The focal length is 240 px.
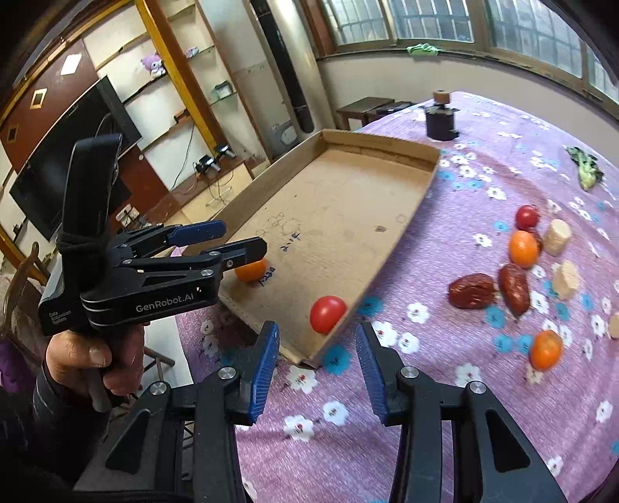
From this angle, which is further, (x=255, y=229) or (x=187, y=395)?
(x=255, y=229)

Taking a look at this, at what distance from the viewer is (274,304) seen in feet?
0.750

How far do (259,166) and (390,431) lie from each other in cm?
217.5

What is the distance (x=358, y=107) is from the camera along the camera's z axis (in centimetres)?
132.9

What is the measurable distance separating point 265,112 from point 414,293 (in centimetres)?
222.2

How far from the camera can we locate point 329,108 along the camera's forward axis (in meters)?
1.715

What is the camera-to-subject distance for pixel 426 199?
0.264 m

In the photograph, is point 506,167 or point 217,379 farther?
point 506,167

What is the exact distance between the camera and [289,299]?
0.747ft

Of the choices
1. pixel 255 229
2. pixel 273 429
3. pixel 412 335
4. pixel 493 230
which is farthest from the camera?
pixel 255 229

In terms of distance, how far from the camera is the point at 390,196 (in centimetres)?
27.9

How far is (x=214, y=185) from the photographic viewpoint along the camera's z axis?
155.5cm

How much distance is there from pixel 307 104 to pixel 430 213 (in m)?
1.835

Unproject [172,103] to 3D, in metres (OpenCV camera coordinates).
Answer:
(-1.142, -1.294, 1.304)

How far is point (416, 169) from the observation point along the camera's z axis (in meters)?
0.300

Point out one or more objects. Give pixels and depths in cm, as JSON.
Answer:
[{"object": "orange", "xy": [252, 270], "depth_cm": 23.5}, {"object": "red tomato", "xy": [327, 313], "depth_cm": 18.3}]

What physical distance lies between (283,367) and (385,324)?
9.4 cm

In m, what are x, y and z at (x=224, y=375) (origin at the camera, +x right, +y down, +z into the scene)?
(-0.033, 0.039, 0.075)
